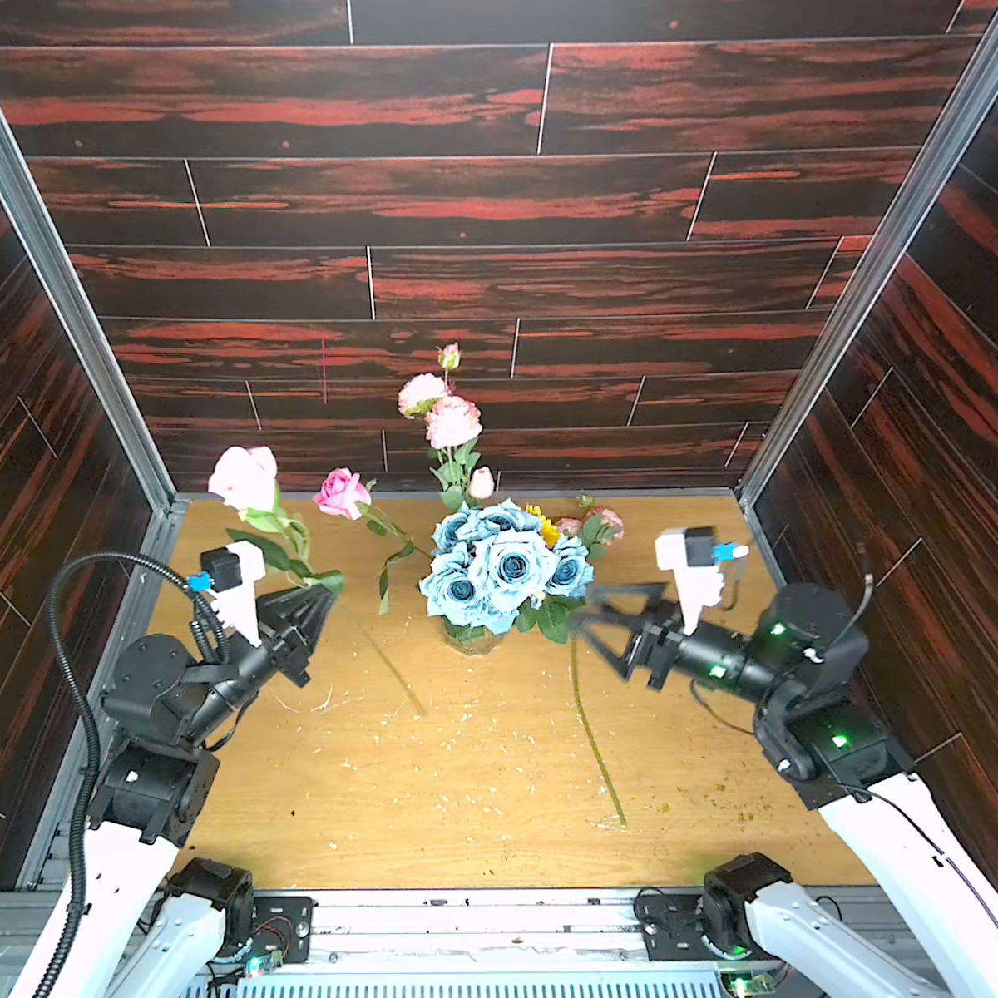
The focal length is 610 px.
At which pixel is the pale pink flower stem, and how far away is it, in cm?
(598, 529), 108.6 cm
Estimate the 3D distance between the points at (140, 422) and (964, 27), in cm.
126.2
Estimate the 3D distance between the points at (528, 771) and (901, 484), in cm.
66.1
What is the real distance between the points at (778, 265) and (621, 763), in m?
0.759
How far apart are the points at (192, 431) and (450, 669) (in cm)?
64.8
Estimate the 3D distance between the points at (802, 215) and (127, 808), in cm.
106.4
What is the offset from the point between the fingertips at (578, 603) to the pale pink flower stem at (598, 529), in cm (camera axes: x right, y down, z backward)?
15.2, -9.4, -46.5
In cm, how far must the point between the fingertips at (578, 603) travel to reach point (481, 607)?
10.4
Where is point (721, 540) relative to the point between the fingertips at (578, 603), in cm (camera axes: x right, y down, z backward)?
10.9, -6.2, 7.7
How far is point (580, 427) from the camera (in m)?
1.120
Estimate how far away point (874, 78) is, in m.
0.727
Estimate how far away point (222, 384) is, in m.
1.039
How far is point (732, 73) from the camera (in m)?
0.714
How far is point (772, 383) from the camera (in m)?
1.057
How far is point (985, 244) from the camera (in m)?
0.726
